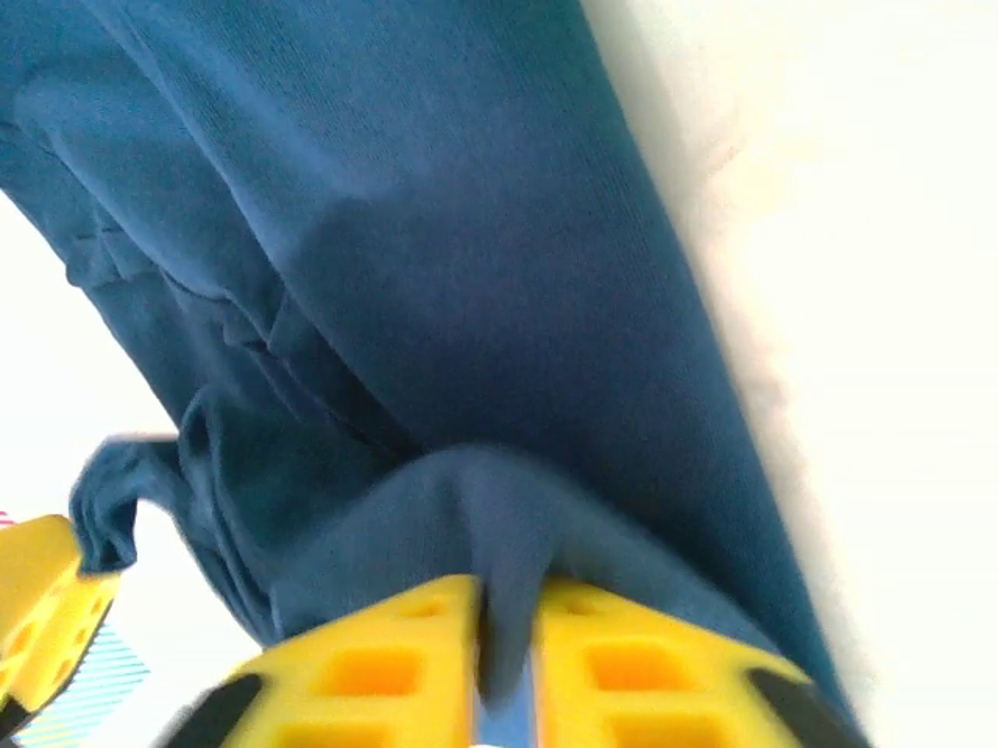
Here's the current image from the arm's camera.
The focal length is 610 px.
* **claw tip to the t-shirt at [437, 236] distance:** 0.067 meters.
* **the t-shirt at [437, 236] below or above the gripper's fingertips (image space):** Above.
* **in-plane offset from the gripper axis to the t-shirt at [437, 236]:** Left: 0.012 meters, up: 0.045 meters.
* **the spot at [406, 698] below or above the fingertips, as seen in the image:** Below.
